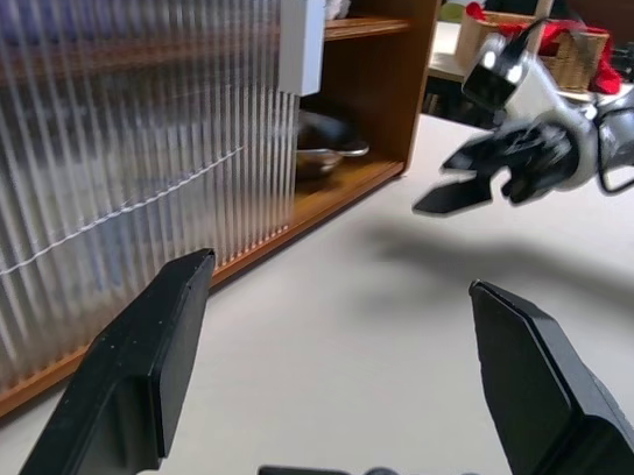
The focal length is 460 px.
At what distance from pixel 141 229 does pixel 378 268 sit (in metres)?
0.19

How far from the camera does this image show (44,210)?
0.678 feet

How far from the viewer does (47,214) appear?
20.8cm

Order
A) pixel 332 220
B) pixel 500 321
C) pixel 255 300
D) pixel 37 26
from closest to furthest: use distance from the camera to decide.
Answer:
pixel 500 321
pixel 37 26
pixel 255 300
pixel 332 220

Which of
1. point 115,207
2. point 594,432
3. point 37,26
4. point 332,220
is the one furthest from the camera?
point 332,220

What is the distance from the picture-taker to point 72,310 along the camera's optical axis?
0.772 feet

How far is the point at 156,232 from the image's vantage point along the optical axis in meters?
0.26

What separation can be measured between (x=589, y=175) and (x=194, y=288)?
1.199 ft

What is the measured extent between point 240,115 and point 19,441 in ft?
0.69

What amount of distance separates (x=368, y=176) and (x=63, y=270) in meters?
0.32

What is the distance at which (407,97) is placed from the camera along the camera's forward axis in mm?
486

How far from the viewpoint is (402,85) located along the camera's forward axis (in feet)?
1.58

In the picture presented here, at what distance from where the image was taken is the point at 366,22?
1.250ft

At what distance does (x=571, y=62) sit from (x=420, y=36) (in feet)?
2.40

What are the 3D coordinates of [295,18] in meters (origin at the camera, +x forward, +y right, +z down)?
(0.269, -0.013, -0.129)

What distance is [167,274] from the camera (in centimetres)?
9.1

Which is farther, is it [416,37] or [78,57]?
[416,37]

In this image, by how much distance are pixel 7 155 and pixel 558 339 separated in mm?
207

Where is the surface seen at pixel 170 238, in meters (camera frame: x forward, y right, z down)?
(0.275, -0.088, 0.000)

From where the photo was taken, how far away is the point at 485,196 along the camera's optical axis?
377mm

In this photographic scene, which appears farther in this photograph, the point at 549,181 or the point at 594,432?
the point at 549,181

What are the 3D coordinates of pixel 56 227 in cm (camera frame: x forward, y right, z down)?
(21.4, -12.2, -0.5)

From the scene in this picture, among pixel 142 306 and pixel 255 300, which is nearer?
pixel 142 306
